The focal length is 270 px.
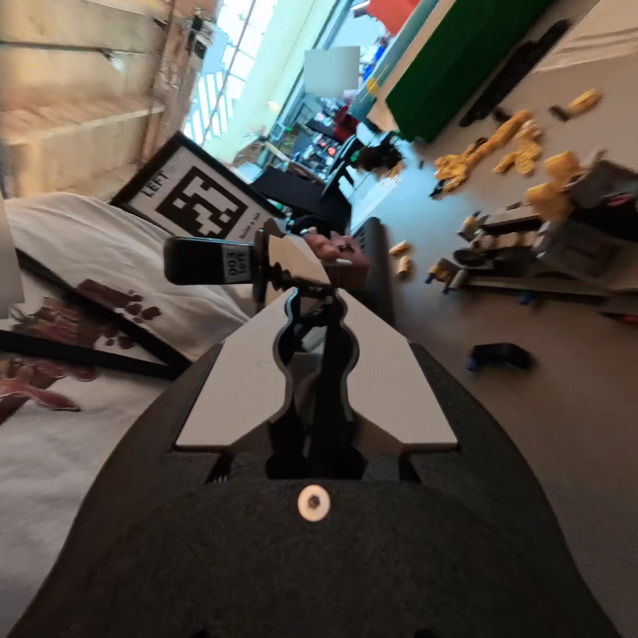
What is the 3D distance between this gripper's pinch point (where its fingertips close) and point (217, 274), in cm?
15.7

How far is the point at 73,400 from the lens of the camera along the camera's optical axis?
7.31 inches

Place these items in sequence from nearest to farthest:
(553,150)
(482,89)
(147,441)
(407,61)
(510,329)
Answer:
(147,441)
(510,329)
(553,150)
(482,89)
(407,61)

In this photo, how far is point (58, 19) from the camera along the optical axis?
8.697 feet

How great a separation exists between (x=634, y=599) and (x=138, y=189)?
2.624 ft

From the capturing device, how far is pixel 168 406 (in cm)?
7.2

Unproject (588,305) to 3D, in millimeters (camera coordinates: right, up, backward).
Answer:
(138, 7, -137)

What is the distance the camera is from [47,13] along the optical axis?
254.8cm

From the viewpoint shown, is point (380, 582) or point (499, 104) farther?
point (499, 104)

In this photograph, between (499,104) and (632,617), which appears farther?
(499,104)

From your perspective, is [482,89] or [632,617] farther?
[482,89]

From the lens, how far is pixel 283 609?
3.8 centimetres

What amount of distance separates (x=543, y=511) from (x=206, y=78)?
250.90 inches

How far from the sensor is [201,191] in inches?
25.39

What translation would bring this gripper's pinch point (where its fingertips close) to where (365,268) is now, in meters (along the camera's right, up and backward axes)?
(0.047, 0.035, -0.115)

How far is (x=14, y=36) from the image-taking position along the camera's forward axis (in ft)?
7.98

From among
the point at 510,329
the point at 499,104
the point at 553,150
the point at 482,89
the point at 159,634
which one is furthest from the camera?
the point at 482,89

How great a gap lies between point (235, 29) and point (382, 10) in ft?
15.65

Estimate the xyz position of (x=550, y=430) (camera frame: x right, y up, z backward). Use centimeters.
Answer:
(10.7, -5.1, -12.4)

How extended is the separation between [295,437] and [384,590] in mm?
238

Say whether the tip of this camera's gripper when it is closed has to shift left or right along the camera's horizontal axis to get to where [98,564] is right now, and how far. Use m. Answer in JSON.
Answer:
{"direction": "left", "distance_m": 0.035}

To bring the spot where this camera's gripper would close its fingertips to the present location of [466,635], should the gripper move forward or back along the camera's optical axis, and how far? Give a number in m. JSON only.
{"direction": "back", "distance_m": 0.116}

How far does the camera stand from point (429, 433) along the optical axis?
2.59 inches

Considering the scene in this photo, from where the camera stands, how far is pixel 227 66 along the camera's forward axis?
14.977ft

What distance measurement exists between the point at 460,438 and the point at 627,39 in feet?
1.15

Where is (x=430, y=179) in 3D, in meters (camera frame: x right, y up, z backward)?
(0.156, 0.196, -0.377)
